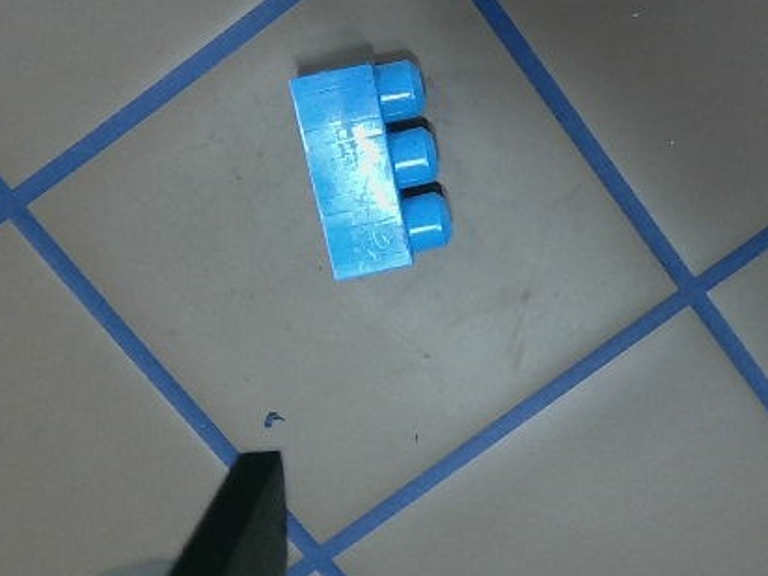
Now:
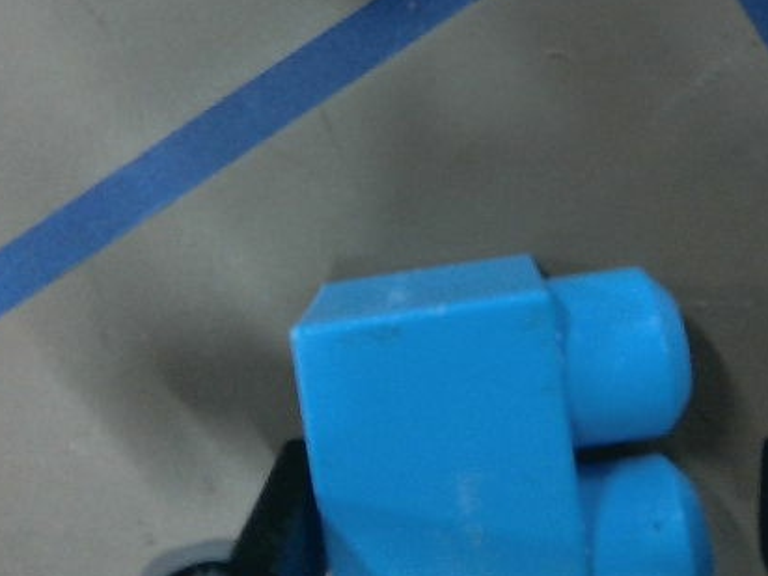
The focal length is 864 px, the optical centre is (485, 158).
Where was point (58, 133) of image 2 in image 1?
[194, 24]
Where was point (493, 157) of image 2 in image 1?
[357, 25]
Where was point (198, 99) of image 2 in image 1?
[245, 8]
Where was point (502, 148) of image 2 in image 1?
[360, 21]
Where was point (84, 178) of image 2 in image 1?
[205, 40]
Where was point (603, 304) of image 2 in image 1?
[392, 70]
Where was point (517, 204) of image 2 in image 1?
[367, 42]
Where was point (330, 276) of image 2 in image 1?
[300, 73]
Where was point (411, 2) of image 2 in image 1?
out of view
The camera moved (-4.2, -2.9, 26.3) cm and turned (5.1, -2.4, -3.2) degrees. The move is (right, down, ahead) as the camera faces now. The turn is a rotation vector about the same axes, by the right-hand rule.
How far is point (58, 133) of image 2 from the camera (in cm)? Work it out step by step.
Same point in image 1: (194, 24)
Lens distortion: small
With the camera's turn undone = (194, 24) rotated by (-5.1, 2.4, 3.2) degrees = (242, 88)
Disparity in x = 242 − 58 = 184 px
Pixels from centre = 242 − 485 = -243 px
Depth = (focal length × move right − pixels from centre × move ahead) ÷ disparity = (864 × (-4.2) − (-243) × 26.3) ÷ 184 = (-3628.8 − (-6390.9)) ÷ 184 = 2762.1 ÷ 184 = 15.0 cm
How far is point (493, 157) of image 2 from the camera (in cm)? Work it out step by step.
Same point in image 1: (357, 25)
Lens distortion: small
With the camera's turn undone = (357, 25) rotated by (-5.1, 2.4, 3.2) degrees = (400, 98)
Disparity in x = 400 − 493 = -93 px
Pixels from centre = 400 − 485 = -85 px
Depth = (focal length × move right − pixels from centre × move ahead) ÷ disparity = (864 × (-4.2) − (-85) × 26.3) ÷ (-93) = (-3628.8 − (-2235.5)) ÷ (-93) = -1393.3 ÷ (-93) = 15.0 cm
